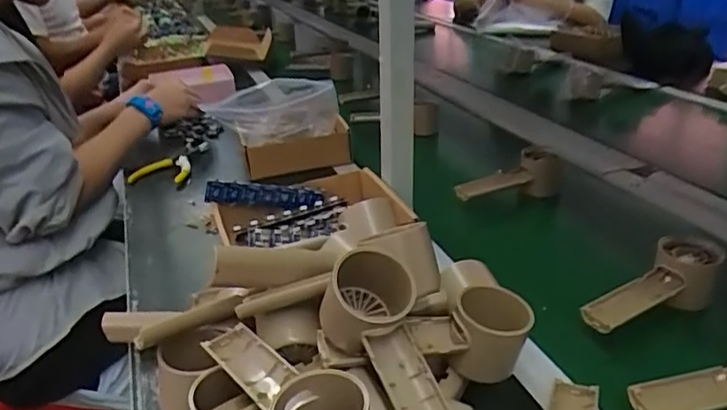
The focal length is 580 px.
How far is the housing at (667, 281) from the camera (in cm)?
54.6
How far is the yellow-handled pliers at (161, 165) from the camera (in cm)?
90.0
